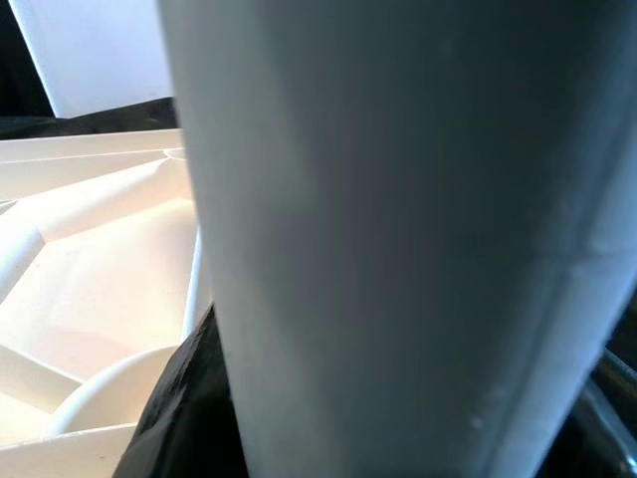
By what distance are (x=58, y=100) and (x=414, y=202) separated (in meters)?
0.66

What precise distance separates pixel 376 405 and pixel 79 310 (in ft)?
0.56

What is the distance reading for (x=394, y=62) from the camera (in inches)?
1.72

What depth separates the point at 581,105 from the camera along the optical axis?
4.4 cm

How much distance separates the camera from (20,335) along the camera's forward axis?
6.44 inches

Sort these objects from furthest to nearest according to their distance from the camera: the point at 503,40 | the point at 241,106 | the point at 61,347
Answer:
the point at 61,347, the point at 241,106, the point at 503,40

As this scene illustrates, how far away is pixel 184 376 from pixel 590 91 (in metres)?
0.07

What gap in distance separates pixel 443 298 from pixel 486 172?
0.02m

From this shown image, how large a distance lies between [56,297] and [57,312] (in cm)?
1.4

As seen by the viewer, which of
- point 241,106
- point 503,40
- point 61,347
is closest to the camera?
point 503,40

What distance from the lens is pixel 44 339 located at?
160 mm

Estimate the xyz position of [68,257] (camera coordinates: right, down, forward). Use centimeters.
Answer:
(-13.8, 1.4, 22.0)

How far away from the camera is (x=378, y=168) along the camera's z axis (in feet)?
0.15

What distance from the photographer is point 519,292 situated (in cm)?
5.1

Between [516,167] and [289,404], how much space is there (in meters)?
0.04

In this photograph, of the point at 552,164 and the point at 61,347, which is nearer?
the point at 552,164

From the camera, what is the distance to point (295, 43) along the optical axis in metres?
0.05

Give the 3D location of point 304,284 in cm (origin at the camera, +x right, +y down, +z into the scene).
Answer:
(-0.2, 0.7, 5.5)

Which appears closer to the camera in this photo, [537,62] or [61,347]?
[537,62]

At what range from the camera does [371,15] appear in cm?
4.2

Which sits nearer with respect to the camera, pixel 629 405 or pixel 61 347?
pixel 629 405

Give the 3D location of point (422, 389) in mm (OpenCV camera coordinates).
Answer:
(14, 21, 53)

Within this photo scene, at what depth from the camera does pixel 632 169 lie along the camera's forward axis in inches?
2.08
